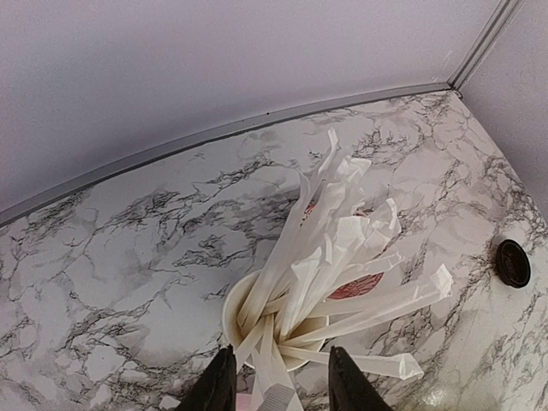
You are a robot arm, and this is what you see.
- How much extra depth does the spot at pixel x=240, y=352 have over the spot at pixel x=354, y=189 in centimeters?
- 6.1 cm
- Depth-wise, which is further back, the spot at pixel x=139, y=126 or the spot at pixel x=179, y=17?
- The spot at pixel x=139, y=126
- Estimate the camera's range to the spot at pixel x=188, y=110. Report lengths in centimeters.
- 39.4 cm
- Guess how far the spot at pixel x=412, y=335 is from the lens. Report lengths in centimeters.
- 33.3 cm
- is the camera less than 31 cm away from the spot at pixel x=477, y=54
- No
